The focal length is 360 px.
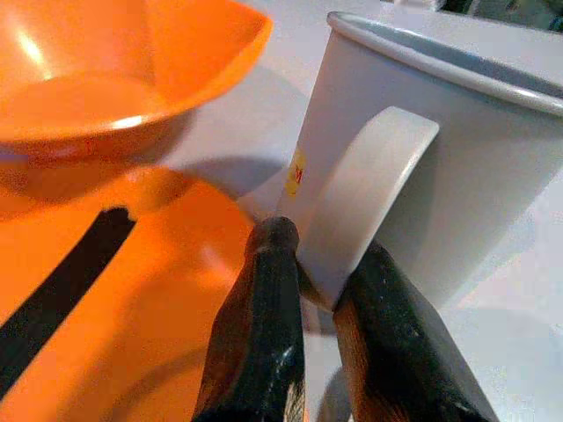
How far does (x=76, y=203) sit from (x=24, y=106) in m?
0.089

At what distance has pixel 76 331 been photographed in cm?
12.0

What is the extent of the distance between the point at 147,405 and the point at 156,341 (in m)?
0.020

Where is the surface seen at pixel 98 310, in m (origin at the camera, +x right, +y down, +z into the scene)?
(-0.065, 0.037, 0.125)

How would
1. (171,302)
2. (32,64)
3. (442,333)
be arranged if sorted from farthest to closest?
(32,64) > (171,302) > (442,333)

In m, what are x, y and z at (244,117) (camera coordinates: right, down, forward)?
(-0.023, -0.055, 0.220)

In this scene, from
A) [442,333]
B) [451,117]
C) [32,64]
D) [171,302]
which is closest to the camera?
[442,333]

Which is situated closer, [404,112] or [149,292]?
[404,112]

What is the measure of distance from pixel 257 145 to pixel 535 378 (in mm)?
161

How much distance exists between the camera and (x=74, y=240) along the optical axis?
0.465 ft

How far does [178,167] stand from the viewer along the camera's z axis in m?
0.183

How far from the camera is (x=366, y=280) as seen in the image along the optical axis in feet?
0.220

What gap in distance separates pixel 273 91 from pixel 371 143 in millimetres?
183

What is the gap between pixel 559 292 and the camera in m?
0.159

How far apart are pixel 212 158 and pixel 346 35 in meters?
0.108

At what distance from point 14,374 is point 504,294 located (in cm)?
18.4

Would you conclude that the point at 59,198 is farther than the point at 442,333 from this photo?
Yes

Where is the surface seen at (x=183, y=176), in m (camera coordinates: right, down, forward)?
(-0.046, -0.014, 0.166)

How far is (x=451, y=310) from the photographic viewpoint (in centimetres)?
14.4

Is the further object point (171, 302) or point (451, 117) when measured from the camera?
point (171, 302)

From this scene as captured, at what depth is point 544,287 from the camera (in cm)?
15.9

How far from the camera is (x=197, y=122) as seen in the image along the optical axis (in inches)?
8.34

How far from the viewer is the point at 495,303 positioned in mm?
149
